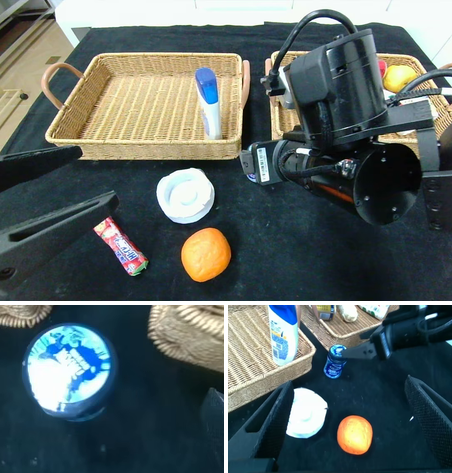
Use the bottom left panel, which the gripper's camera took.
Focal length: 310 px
Prompt: Estimate the distance from the camera to the small blue can at 70,370. Round it.
Response: 0.15 metres

Prompt: will need to grip the small blue can at 70,370, how wide is it
Round it.
Response: 0.04 metres

